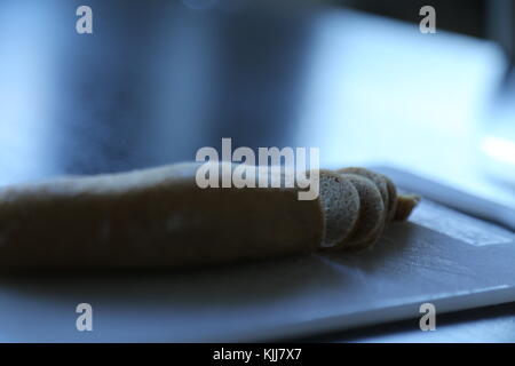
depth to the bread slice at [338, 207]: 109.1 centimetres
